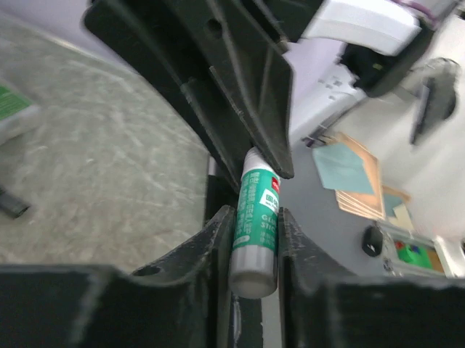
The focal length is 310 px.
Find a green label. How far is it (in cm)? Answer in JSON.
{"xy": [257, 203], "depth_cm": 13.6}
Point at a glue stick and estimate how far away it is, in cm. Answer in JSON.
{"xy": [253, 255], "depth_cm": 11.5}
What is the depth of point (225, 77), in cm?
15.1
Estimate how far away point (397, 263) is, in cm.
83.9
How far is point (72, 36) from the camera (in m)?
0.671
